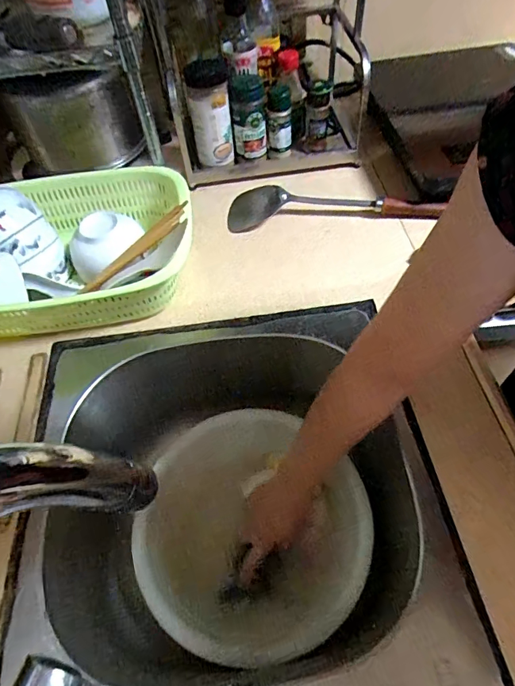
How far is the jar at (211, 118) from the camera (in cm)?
66.2
